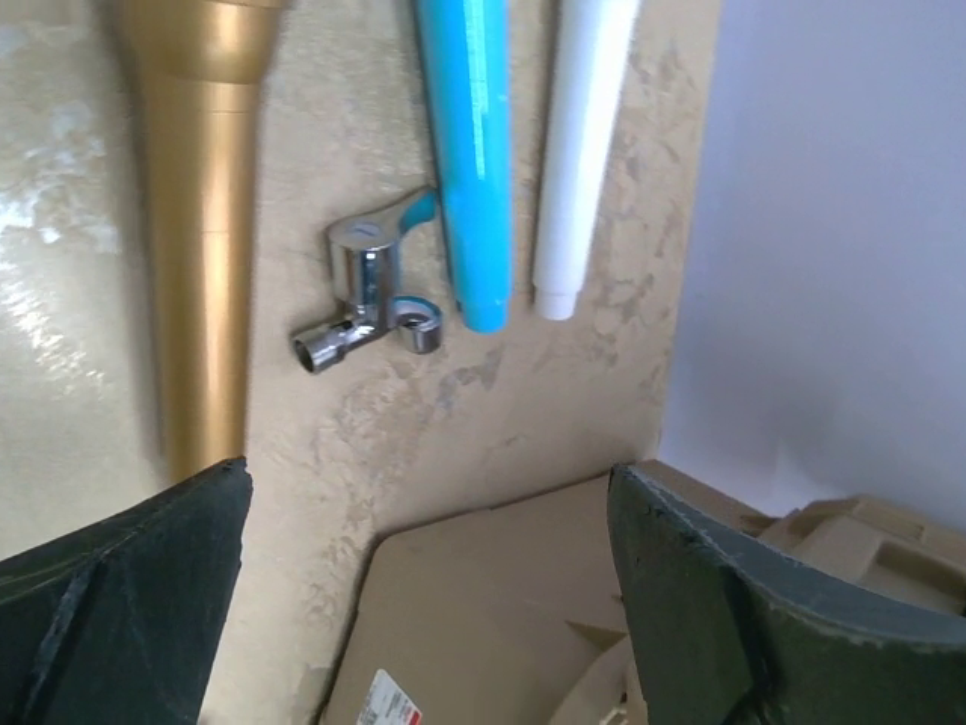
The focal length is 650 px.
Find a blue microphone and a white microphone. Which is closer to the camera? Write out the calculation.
Blue microphone: pixel (467, 151), depth ≈ 28.2 cm
White microphone: pixel (581, 151), depth ≈ 34.0 cm
Depths: 28.2 < 34.0
Answer: blue microphone
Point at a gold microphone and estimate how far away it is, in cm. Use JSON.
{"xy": [199, 227], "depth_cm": 20.4}
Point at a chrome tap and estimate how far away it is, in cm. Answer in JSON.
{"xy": [363, 295], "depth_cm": 28.3}
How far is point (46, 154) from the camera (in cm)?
19.4
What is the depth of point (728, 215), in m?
0.540
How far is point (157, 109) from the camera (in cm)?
18.9
